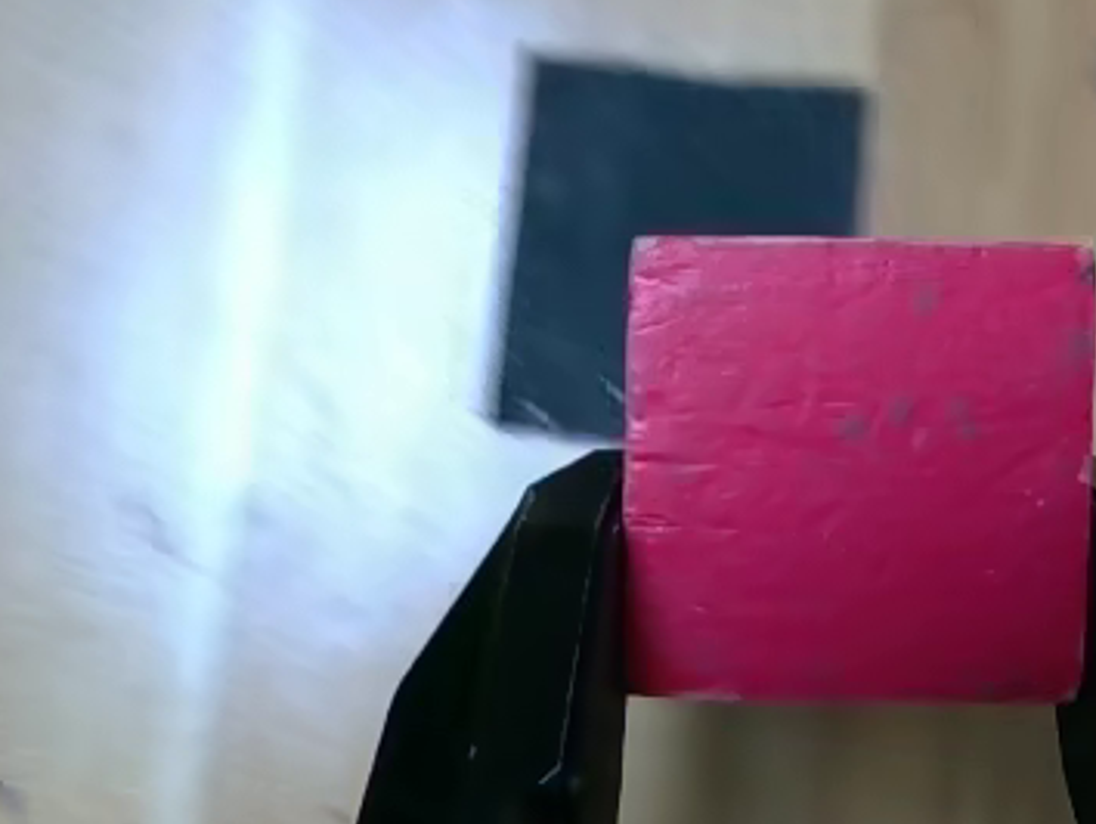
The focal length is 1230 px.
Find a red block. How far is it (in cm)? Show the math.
Pixel: (859, 416)
Opposite edges: (626, 465), (1087, 476)
Size in the image = sqrt((1087 - 626)^2 + (476 - 465)^2) = 461 px
Actual size ≈ 3.9 cm
Distance from the camera = focal length * actual size / size in the image = 1230 * 3.9 / 461 = 10.4 cm
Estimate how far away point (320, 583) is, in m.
0.17
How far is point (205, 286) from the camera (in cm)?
16.9
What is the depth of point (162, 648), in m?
0.16
